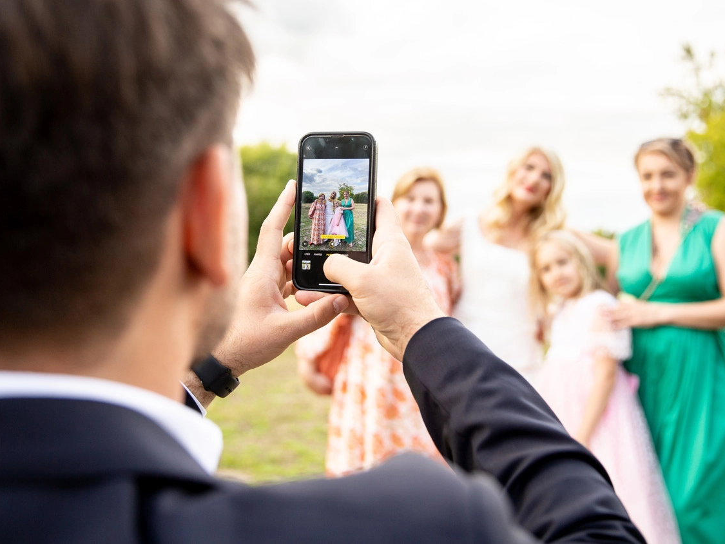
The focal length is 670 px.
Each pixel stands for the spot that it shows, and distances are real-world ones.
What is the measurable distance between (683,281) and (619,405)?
2.61ft

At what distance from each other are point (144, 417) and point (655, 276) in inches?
152

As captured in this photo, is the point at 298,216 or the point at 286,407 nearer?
the point at 298,216

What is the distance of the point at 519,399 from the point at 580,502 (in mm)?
167

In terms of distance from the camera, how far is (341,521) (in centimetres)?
63

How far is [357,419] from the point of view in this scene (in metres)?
3.95

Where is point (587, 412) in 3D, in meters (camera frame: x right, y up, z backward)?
(1.28, -0.80, -3.85)

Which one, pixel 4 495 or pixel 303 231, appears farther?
pixel 303 231

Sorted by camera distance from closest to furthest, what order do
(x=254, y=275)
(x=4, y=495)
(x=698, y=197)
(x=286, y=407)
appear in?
(x=4, y=495)
(x=254, y=275)
(x=286, y=407)
(x=698, y=197)

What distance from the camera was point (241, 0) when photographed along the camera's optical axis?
844 millimetres

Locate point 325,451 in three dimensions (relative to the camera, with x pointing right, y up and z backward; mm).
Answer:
(-369, -1792, -6673)

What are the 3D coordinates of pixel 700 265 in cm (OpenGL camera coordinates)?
(193, 4, -387)

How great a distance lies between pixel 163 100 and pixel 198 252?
180 mm

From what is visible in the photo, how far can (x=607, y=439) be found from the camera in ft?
12.7

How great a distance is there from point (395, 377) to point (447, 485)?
3.25 metres

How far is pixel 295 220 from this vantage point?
1.81m

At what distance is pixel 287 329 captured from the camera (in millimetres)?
1547

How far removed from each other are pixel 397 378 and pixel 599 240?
1761 mm

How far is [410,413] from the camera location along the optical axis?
3.87m

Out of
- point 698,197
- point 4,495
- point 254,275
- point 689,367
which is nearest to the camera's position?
point 4,495

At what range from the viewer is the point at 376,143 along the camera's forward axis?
194 cm

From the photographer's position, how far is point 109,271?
2.33 feet

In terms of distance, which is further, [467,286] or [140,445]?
[467,286]
